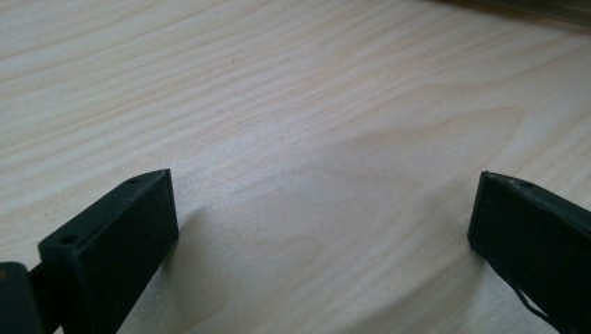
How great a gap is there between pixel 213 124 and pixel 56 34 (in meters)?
0.096

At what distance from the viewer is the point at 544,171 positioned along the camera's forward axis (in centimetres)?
10.7

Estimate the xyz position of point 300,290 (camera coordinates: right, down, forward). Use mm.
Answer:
(1, 37, 91)

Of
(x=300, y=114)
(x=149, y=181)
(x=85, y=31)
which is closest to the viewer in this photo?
(x=149, y=181)

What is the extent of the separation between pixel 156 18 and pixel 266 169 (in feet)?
0.324

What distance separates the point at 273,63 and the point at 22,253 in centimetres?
11.2

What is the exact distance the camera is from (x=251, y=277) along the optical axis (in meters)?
0.092

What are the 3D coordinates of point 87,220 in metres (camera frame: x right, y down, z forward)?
(-0.042, 0.011, 0.060)

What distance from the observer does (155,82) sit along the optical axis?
12.7 centimetres

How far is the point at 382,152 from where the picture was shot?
0.111m

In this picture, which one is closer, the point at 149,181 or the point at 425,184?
the point at 149,181

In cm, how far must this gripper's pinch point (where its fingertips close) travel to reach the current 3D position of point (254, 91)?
4.8

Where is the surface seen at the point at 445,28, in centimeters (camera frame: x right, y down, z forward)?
(6.9, -6.4, 13.9)

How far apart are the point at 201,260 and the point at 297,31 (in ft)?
0.350

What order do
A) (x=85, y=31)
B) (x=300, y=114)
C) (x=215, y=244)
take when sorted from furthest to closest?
(x=85, y=31) → (x=300, y=114) → (x=215, y=244)

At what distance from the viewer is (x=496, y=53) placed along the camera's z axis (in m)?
0.132

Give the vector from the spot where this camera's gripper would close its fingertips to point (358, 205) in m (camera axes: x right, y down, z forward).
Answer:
(0.012, 0.005, -0.011)

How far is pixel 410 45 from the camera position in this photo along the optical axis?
0.441 ft

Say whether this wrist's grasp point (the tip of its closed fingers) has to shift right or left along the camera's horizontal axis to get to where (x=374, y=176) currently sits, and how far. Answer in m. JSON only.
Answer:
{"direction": "right", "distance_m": 0.018}

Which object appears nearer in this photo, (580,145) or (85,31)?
(580,145)

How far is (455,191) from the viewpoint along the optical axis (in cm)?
10.4

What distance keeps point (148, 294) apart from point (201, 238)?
0.022 m

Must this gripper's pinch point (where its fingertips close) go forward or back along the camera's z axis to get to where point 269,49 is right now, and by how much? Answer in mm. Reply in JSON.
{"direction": "forward", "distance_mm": 21}

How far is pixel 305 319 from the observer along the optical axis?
8.7 centimetres

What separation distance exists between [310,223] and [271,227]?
0.013 m

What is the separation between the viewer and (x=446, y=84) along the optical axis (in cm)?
12.4

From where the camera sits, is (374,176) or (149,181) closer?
(149,181)
